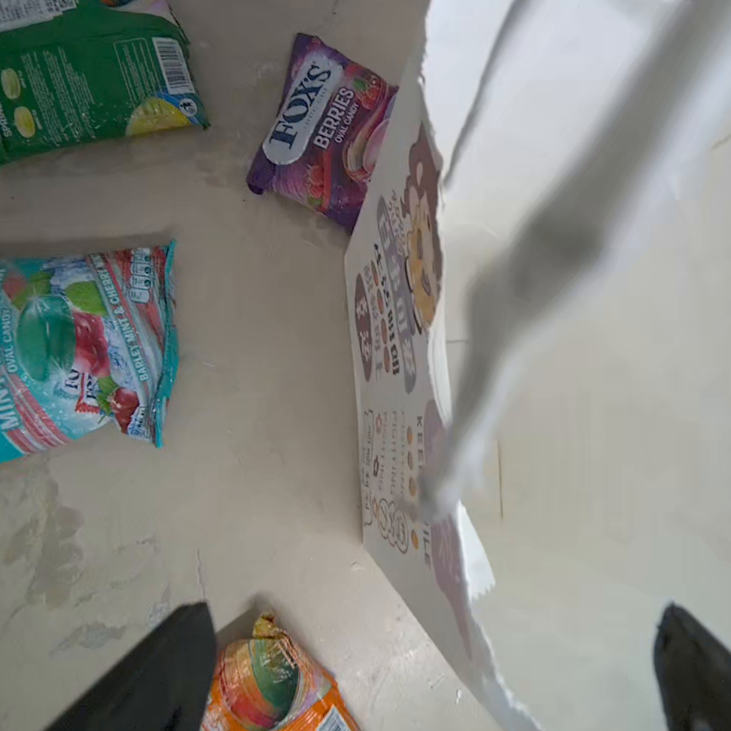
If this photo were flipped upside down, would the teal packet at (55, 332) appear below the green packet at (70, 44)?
no
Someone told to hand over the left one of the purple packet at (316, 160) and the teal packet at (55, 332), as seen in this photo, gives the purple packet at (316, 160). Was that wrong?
yes
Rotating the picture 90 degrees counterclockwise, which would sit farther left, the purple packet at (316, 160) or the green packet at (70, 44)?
the green packet
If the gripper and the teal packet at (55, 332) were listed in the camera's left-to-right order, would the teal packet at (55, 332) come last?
no
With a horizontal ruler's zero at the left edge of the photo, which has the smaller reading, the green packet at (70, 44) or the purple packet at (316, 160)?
the green packet
